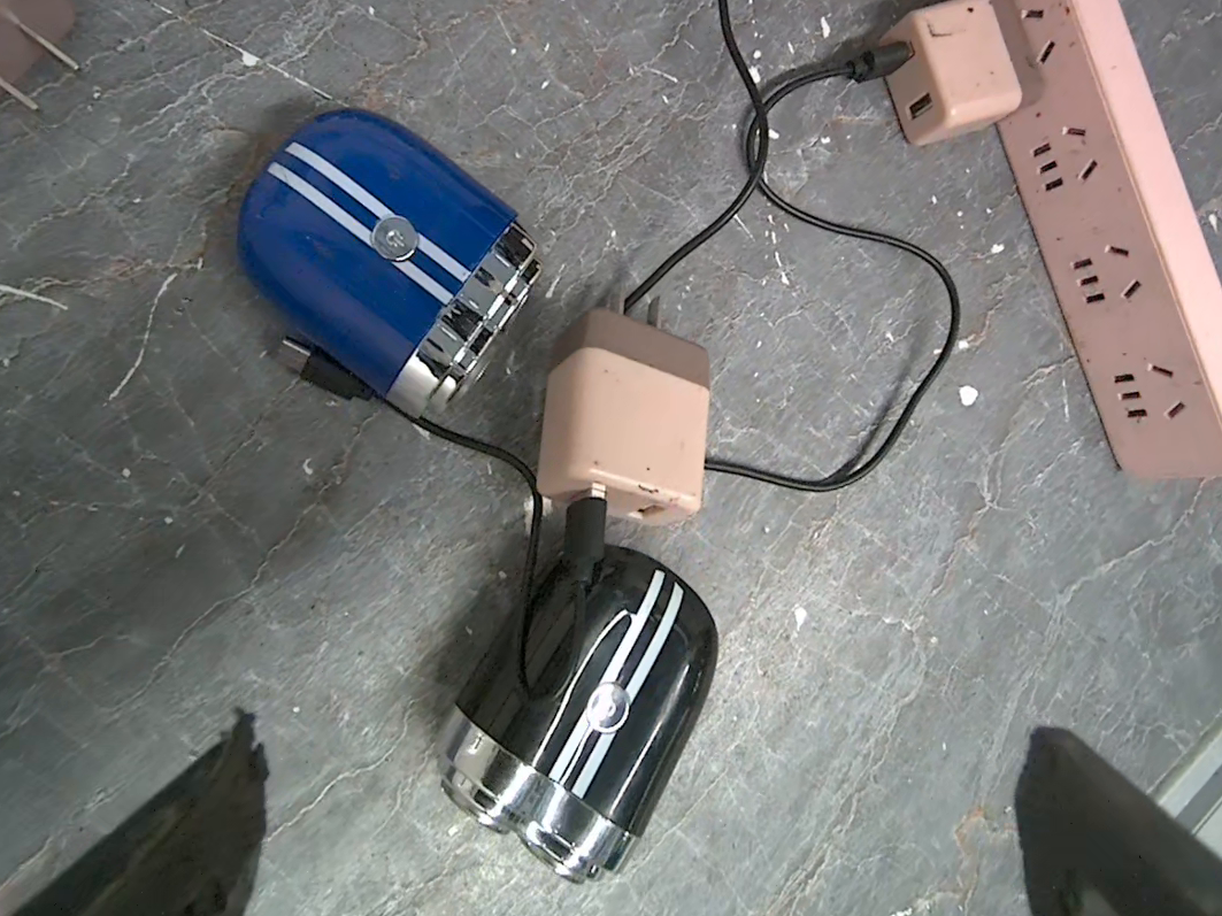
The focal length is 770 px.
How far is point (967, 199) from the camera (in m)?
0.289
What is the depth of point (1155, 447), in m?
0.279
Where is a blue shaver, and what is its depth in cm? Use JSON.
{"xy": [387, 254], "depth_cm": 18.5}
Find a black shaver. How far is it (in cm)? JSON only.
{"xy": [571, 718], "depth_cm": 18.2}
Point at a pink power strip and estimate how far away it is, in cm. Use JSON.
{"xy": [1162, 355], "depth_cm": 26.7}
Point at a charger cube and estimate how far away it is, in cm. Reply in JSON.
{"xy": [625, 389], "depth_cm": 19.7}
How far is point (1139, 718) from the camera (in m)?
0.281
